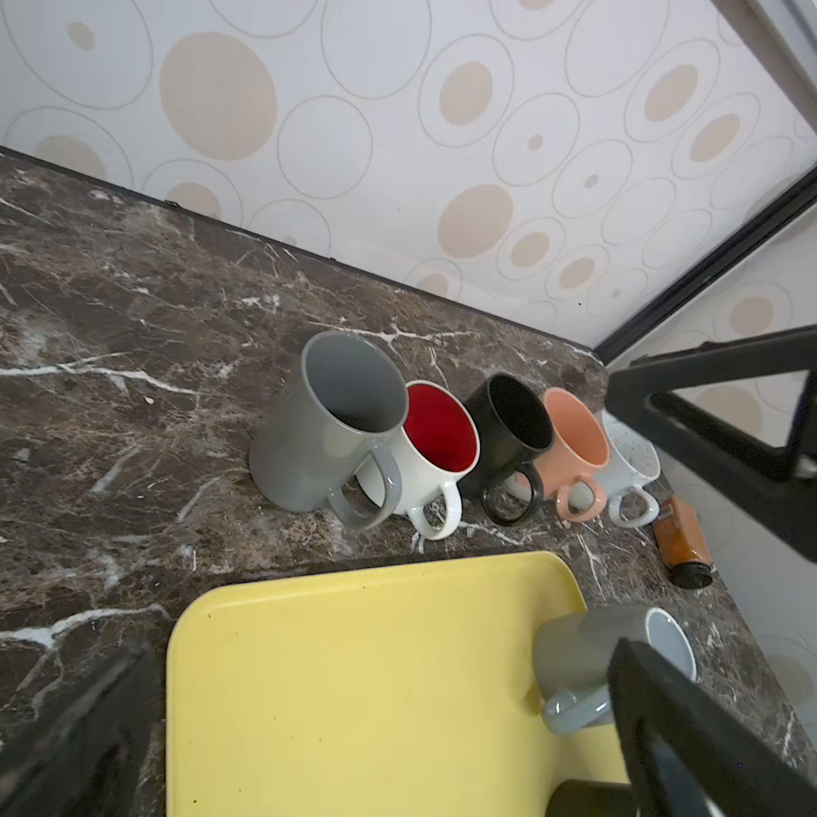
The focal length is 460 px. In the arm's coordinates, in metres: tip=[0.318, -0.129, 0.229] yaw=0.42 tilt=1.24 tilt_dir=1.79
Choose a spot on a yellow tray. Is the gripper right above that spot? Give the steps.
Yellow tray: at (357, 699)
Spot straight below the gripper: (172, 772)
Offset right in the image ~ 0.109 m
Offset up in the image ~ 0.041 m
Image right, in the arm's axes = (cos(yaw), sin(yaw)) = (cos(0.42), sin(0.42)) = (0.913, 0.408)
Image up, in the arm's axes = (-sin(yaw), cos(yaw)) = (-0.408, 0.913)
Move = offset right * image right + offset up * image up = 0.109 * (0.913, 0.408) + 0.041 * (-0.408, 0.913) = (0.083, 0.082) m
Goal = tip + move = (0.318, -0.129) + (0.083, 0.082) = (0.401, -0.047) m
Length of the move = sqrt(0.083**2 + 0.082**2) = 0.117 m
Lined up (within 0.02 m)? 0.117 >= 0.02, so no
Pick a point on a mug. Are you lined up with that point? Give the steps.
Mug: at (361, 384)
Spot straight below the gripper: (172, 772)
Offset right in the image ~ 0.061 m
Offset up in the image ~ 0.219 m
Image right, in the arm's axes = (cos(yaw), sin(yaw)) = (cos(0.42), sin(0.42)) = (0.913, 0.408)
Image up, in the arm's axes = (-sin(yaw), cos(yaw)) = (-0.408, 0.913)
Move = offset right * image right + offset up * image up = 0.061 * (0.913, 0.408) + 0.219 * (-0.408, 0.913) = (-0.034, 0.225) m
Goal = tip + move = (0.318, -0.129) + (-0.034, 0.225) = (0.284, 0.096) m
Length of the move = sqrt((-0.034)**2 + 0.225**2) = 0.228 m
Lined up (within 0.02 m)? 0.228 >= 0.02, so no
